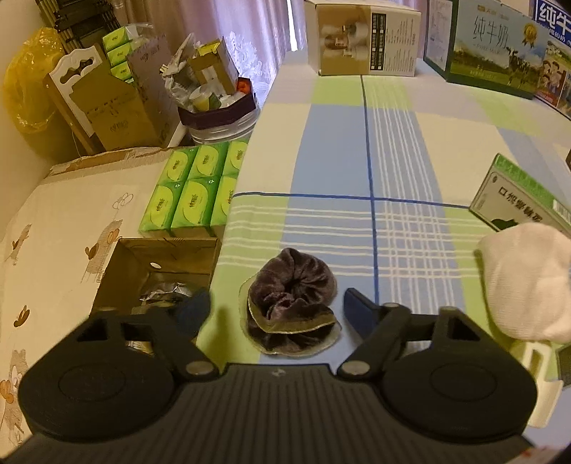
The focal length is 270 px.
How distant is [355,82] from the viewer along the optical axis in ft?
1.235

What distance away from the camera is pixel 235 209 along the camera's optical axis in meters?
0.240

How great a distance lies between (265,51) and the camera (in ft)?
3.999

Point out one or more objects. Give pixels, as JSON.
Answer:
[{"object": "white cloth", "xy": [527, 281]}]

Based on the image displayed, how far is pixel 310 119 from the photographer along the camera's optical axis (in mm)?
315

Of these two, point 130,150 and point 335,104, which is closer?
point 335,104

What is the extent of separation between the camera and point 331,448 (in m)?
0.036

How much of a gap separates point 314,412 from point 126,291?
1.648ft

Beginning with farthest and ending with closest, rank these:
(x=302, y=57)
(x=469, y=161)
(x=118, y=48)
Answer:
(x=118, y=48), (x=302, y=57), (x=469, y=161)

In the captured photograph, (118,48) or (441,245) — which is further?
(118,48)

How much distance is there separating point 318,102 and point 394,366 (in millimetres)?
354

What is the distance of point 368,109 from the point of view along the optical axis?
32.2cm

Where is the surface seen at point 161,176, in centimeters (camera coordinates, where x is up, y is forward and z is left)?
(12.3, 58.2, 27.7)

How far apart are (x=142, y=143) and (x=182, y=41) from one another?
0.787 metres

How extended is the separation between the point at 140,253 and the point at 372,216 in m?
0.432

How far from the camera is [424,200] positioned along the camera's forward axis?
220mm

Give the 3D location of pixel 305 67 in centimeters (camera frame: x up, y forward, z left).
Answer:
(29.6, 42.7, -5.0)

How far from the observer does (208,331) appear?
173 millimetres
